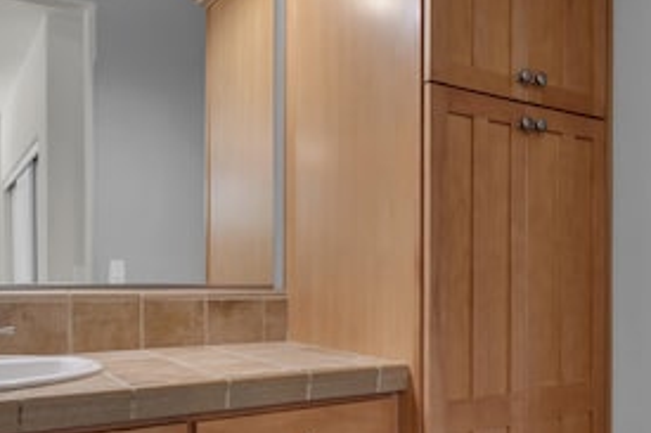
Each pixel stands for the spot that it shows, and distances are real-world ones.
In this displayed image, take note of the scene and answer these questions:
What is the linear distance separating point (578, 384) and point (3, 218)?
4.93 ft

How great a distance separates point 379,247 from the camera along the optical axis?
146 centimetres

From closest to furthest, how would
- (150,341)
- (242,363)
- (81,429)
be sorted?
(81,429)
(242,363)
(150,341)

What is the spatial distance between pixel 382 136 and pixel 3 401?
955mm

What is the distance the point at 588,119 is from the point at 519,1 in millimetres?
358

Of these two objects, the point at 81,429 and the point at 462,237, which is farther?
the point at 462,237

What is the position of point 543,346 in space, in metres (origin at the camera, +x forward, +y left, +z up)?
(1.50, -0.53, -0.32)

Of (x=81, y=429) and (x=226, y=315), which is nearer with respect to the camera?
(x=81, y=429)

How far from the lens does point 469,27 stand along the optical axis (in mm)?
1443

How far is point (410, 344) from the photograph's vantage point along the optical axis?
4.42 feet

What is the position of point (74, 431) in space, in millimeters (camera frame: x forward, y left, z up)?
(996, 419, -362)

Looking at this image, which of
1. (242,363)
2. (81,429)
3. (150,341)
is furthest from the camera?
(150,341)

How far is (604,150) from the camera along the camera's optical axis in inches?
66.0

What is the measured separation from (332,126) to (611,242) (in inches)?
31.6

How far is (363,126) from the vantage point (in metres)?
1.54

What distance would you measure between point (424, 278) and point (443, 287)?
49 mm

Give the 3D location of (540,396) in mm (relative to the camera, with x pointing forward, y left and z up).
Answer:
(1480, -526, -445)

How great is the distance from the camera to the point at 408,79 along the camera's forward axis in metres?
1.41

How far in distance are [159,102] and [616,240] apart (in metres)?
1.31

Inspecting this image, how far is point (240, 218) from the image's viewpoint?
1863mm

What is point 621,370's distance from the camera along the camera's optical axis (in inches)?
63.3

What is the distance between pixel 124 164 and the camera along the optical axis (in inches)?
68.4
